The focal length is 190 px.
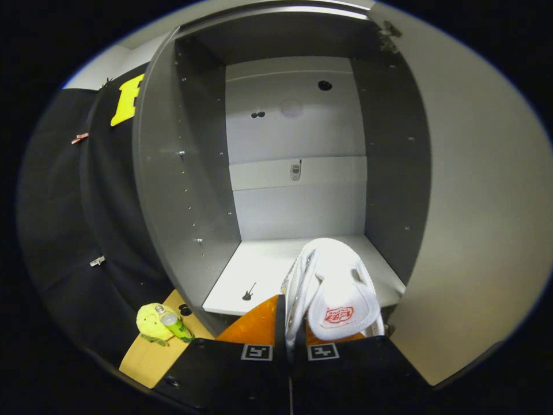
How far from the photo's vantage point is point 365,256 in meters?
0.362

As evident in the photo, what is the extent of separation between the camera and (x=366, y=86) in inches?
12.13

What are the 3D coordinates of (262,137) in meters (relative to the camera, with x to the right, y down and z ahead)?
(-0.037, -0.197, 0.434)

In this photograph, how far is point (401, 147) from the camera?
9.69 inches

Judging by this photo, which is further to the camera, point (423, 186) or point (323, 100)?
point (323, 100)

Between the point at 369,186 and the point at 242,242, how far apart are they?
0.371 meters

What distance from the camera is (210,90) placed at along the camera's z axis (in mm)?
339

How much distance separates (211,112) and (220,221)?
28.7cm

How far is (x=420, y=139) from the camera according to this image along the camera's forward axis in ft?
0.615

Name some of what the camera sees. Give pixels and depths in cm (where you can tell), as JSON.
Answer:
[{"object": "yellow plush toy", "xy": [152, 321], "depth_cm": 40.8}, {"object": "shoe cabinet", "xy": [287, 143], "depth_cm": 43.2}, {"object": "bottom shelf", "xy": [258, 271], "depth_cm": 36.9}, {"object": "door", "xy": [483, 201]}, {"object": "tan board", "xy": [149, 357]}, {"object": "green bottle", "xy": [175, 325], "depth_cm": 38.2}]

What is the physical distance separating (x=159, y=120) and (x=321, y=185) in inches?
14.96

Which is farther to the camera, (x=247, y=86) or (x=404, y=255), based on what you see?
(x=247, y=86)

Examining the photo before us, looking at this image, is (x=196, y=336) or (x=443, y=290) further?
(x=196, y=336)

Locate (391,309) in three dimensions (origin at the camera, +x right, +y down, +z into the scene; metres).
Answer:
(0.202, 0.210, 0.243)

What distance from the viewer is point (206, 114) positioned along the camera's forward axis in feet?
1.117

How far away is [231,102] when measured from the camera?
0.417m

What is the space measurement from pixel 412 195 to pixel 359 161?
21.2 centimetres

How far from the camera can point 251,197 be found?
0.479 meters
